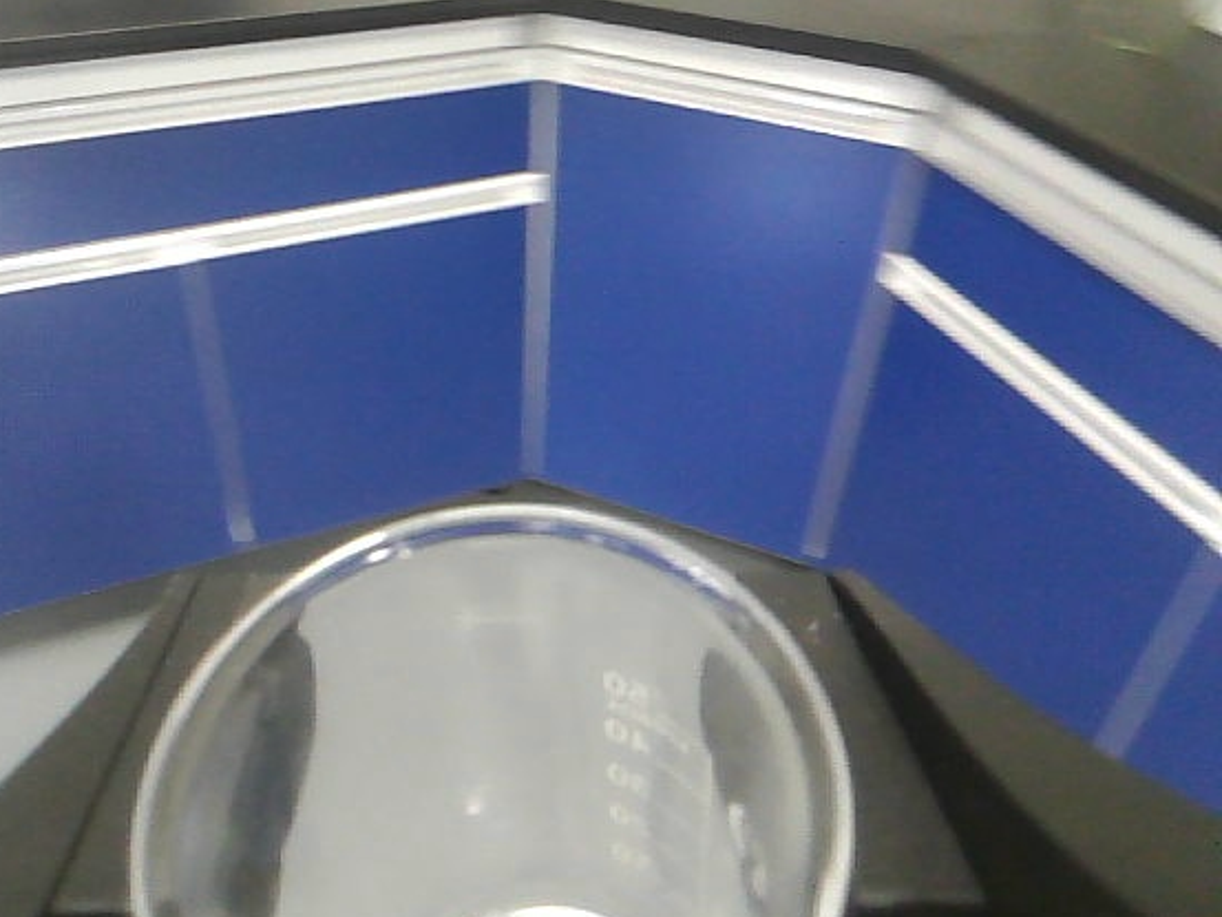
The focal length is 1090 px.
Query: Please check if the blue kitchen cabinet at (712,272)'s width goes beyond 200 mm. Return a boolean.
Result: True
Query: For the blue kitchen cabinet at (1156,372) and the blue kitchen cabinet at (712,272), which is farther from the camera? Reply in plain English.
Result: Between the blue kitchen cabinet at (712,272) and the blue kitchen cabinet at (1156,372), the one that lies farther from the camera is the blue kitchen cabinet at (712,272).
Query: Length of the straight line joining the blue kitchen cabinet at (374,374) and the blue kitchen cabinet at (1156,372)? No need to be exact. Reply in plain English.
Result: The actual distance between the blue kitchen cabinet at (374,374) and the blue kitchen cabinet at (1156,372) is close to 780 mm.
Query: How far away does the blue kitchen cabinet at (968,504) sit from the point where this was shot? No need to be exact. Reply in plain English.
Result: Measured from the camera, the blue kitchen cabinet at (968,504) is 1074 mm away.
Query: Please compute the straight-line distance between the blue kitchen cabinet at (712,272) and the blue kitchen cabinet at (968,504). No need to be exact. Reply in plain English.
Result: The Euclidean distance from the blue kitchen cabinet at (712,272) to the blue kitchen cabinet at (968,504) measures 345 mm.
